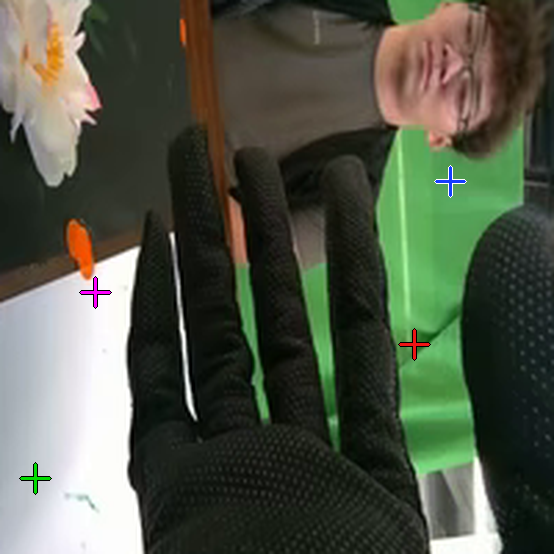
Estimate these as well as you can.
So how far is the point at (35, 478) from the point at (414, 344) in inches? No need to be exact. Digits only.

58

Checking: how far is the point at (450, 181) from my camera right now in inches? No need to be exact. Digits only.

52

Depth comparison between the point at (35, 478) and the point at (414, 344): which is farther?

point at (414, 344)

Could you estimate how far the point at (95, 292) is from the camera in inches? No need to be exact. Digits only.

8

